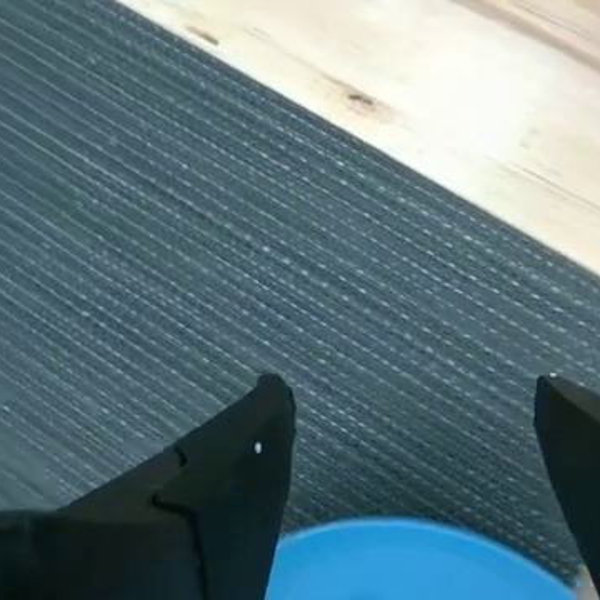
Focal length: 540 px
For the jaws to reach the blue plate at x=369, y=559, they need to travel 0.4 inches to the left, 5.0 inches down and 3.2 inches forward.
